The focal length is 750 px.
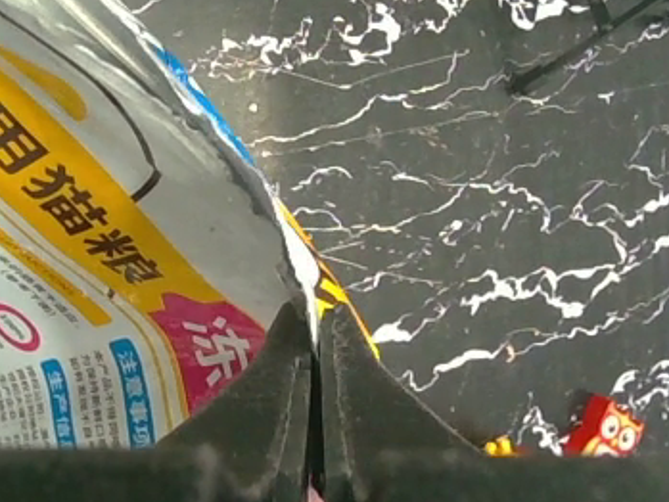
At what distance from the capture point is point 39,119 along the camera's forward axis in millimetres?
135

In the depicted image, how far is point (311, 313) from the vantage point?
0.126 m

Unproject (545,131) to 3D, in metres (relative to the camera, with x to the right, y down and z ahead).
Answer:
(0.149, -0.085, 0.529)

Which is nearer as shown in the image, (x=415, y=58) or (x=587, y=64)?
(x=415, y=58)

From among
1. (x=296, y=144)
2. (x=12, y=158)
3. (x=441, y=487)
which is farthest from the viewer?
(x=296, y=144)

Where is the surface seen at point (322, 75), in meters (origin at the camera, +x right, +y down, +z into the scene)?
(-0.007, -0.103, 0.438)

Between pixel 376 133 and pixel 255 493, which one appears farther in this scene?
pixel 376 133

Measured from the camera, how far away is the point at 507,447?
544 millimetres

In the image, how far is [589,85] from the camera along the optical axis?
1.784ft

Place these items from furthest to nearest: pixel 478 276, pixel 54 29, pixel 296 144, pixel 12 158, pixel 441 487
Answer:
pixel 478 276 → pixel 296 144 → pixel 12 158 → pixel 54 29 → pixel 441 487

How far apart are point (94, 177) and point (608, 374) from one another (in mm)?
534

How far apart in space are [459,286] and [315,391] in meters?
0.416

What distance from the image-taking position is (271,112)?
0.425 metres

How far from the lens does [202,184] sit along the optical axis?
0.129 m

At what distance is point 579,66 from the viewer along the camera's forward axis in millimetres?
538

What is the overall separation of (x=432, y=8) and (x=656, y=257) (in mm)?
287

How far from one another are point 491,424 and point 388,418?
47.5cm

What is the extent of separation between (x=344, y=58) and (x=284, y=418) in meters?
0.379

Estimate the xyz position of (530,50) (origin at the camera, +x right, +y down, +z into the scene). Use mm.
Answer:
(134, -138, 512)

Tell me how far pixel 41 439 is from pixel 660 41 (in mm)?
535

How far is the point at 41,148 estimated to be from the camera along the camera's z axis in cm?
14.1

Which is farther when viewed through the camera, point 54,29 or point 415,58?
point 415,58

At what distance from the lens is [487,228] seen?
0.515m
